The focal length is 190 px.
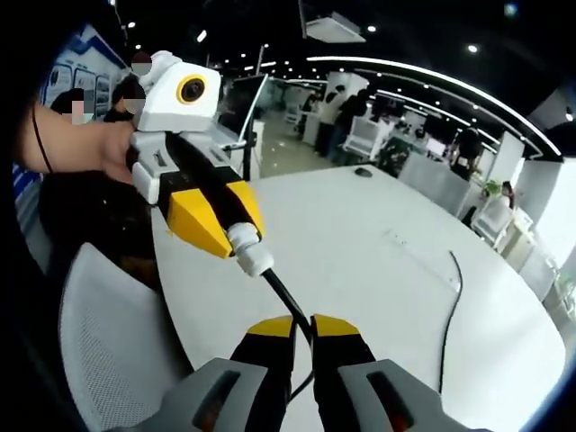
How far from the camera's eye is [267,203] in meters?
0.568

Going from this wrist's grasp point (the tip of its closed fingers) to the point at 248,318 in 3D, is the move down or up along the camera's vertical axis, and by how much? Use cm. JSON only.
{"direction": "down", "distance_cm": 9.6}

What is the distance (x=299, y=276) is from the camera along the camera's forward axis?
0.373 metres

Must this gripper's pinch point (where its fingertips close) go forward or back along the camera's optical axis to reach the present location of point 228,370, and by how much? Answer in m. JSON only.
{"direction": "back", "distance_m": 0.078}

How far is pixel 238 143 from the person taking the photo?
0.552 meters

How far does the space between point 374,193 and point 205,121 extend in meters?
0.759

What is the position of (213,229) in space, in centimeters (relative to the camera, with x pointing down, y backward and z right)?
(0.3, -10.3, -4.8)

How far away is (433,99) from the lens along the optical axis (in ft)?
10.106

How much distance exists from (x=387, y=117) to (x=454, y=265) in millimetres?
3298

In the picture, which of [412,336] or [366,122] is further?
[366,122]

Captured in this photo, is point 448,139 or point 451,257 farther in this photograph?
point 448,139

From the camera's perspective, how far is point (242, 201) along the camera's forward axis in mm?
124

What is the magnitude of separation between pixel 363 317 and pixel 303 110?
4.861 metres

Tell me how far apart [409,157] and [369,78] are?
4853mm

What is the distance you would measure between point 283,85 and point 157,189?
5502mm

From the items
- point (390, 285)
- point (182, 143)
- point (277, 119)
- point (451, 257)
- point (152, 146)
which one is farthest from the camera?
point (277, 119)

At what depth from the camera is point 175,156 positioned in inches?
5.05

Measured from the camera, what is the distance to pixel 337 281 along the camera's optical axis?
37.6 centimetres

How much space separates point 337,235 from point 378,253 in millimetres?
120

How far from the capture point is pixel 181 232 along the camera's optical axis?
0.102 meters

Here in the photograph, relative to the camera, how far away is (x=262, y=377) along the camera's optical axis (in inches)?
1.87

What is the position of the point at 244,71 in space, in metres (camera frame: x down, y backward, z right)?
(-4.240, -3.901, -1.467)

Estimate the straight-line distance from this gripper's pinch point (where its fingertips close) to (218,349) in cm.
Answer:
20.8

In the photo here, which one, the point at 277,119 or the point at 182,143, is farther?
the point at 277,119

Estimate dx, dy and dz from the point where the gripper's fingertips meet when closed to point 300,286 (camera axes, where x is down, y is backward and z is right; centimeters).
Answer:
(6.0, -22.9, 0.2)

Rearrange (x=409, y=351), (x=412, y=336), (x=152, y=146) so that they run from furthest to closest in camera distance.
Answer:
(x=412, y=336) → (x=409, y=351) → (x=152, y=146)

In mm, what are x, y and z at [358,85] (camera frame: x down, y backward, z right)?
(-3645, -3882, 1632)
